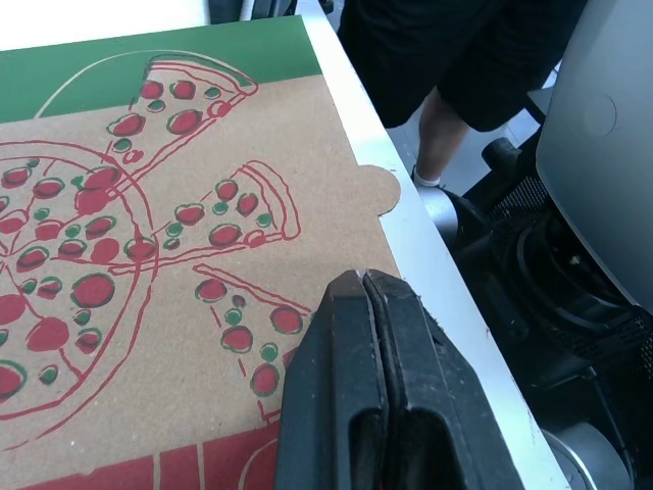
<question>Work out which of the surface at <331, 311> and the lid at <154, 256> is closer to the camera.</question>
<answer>The surface at <331, 311> is in front.</answer>
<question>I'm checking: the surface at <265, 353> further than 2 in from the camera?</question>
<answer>Yes</answer>
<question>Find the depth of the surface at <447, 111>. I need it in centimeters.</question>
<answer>It's 90.0 cm away.</answer>
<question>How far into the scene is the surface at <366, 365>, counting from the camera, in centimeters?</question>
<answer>Maybe 6.2 cm.</answer>
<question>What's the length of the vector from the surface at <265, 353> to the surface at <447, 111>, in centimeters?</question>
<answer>Roughly 91.2 cm in a straight line.</answer>
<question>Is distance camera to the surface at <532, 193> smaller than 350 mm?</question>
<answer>No</answer>
